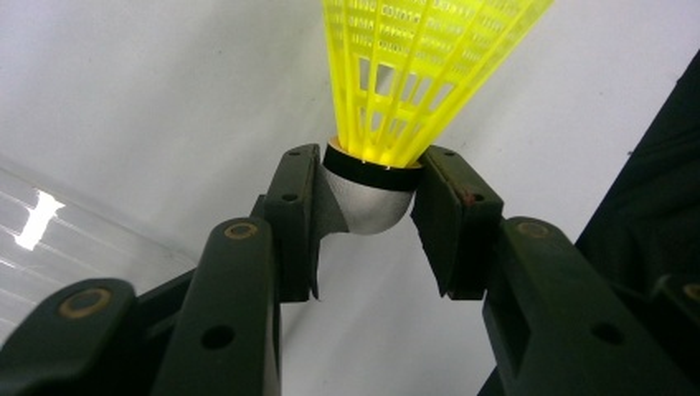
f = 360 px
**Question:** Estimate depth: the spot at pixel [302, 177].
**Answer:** approximately 8.8 cm

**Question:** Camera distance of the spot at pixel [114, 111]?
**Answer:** approximately 12.4 cm

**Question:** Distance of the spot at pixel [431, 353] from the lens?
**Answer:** approximately 15.6 cm

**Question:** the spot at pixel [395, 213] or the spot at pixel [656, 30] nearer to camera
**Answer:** the spot at pixel [395, 213]

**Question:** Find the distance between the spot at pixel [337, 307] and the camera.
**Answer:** approximately 14.7 cm

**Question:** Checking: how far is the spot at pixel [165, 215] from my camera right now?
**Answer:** approximately 13.2 cm

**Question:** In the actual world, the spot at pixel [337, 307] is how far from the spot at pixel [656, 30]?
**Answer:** approximately 17.8 cm

